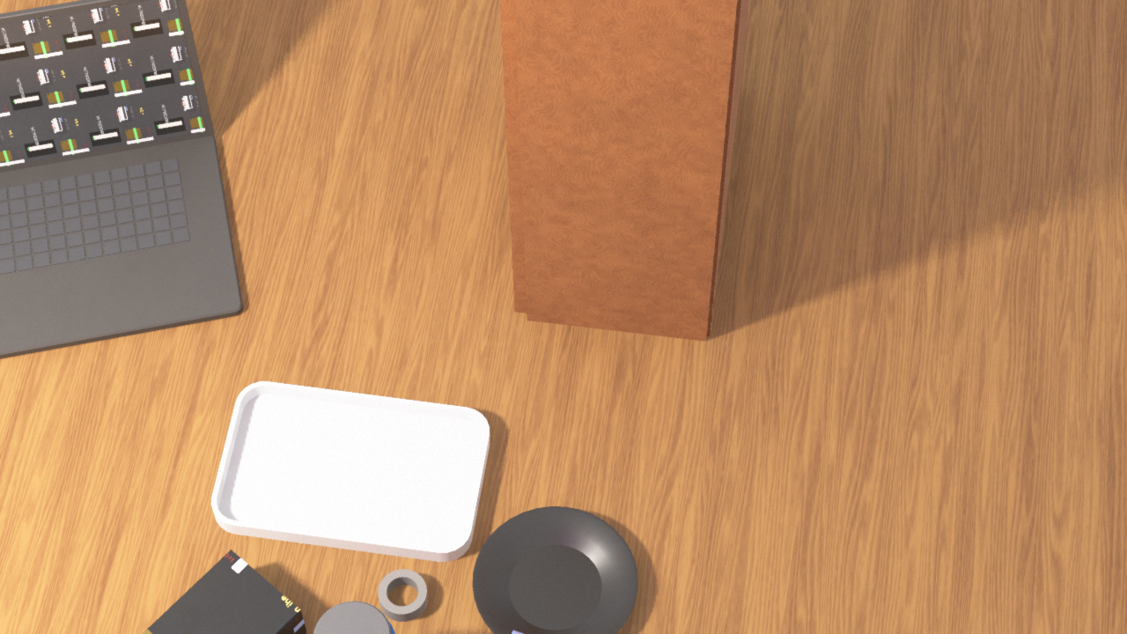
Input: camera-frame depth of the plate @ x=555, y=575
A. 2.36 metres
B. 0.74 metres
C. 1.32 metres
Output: A
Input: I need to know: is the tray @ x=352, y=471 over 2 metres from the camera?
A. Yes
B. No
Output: A
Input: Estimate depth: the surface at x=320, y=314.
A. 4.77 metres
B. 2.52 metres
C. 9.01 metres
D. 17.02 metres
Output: B
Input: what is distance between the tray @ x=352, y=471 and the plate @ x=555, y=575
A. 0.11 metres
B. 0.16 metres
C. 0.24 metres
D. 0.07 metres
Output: C
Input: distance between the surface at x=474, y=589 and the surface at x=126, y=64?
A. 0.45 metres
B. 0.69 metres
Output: B
